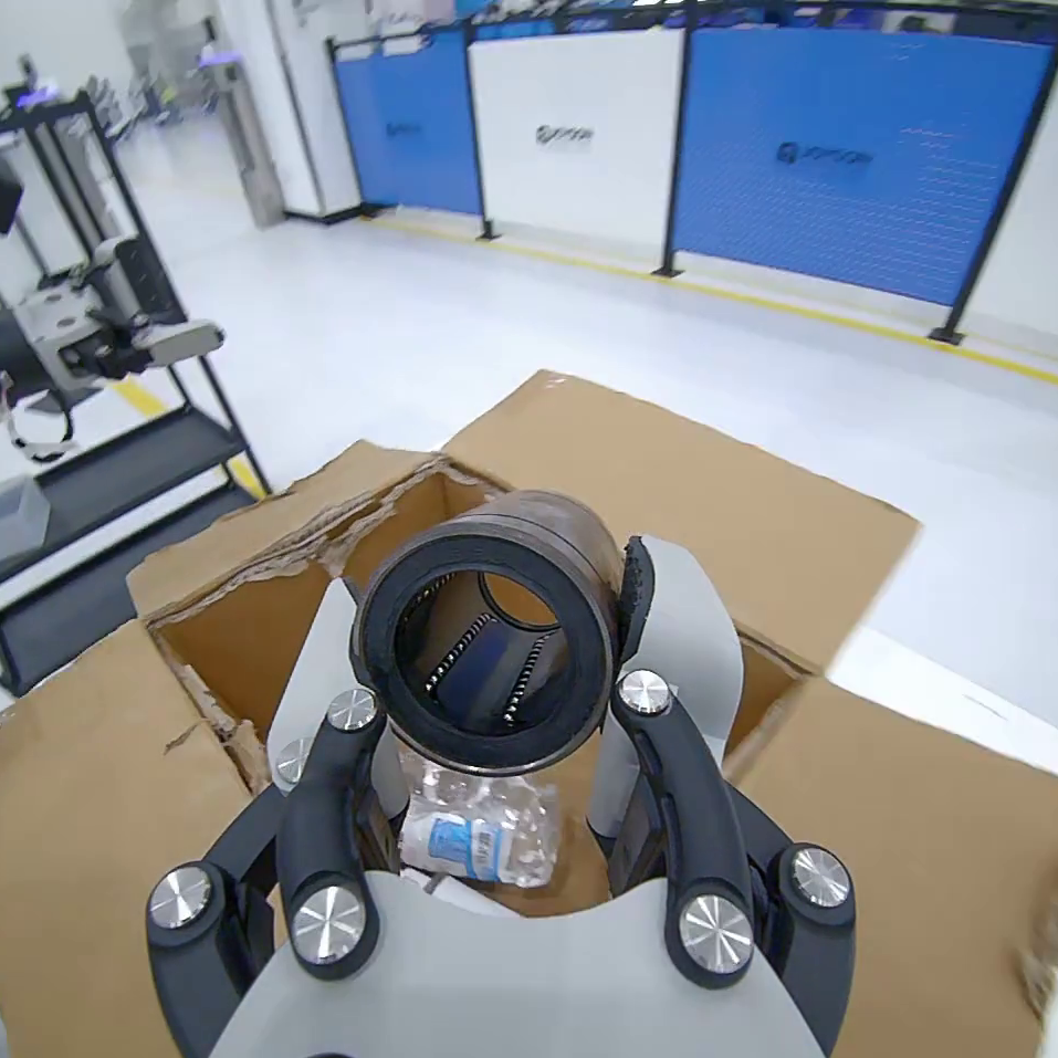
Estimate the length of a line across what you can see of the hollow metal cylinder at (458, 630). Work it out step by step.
Actual span ≈ 5.0 cm
Endpoints: (354, 626), (617, 637)
Apparent span = √((617 − 354)² + (637 − 626)²) = 263 px
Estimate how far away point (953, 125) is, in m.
1.860
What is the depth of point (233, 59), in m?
3.498
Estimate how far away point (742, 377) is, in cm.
216.7
